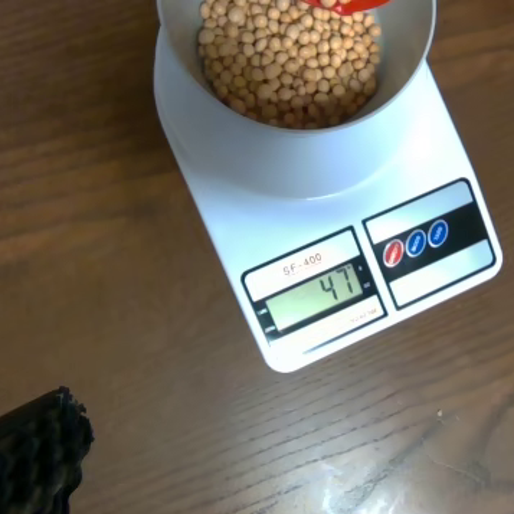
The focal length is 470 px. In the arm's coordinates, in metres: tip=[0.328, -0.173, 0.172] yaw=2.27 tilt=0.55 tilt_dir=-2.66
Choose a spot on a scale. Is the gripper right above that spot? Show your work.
Scale: at (321, 215)
Spot straight below the gripper: (266, 346)
Error right in the picture ≈ 0.029 m
Error up in the picture ≈ 0.071 m
Picture right, in the arm's axes = (cos(yaw), sin(yaw)) = (cos(2.27), sin(2.27)) = (-0.644, 0.765)
Picture up, in the arm's axes = (-sin(yaw), cos(yaw)) = (-0.765, -0.644)
Move = error right * picture right + error up * picture up = 0.029 * (-0.644, 0.765) + 0.071 * (-0.765, -0.644) = (-0.073, -0.024) m
Goal = tip + move = (0.328, -0.173) + (-0.073, -0.024) = (0.255, -0.197) m
Distance to move = sqrt((-0.073)^2 + (-0.024)^2) = 0.077 m
Lined up (within 0.02 m)? 0.077 >= 0.02, so no
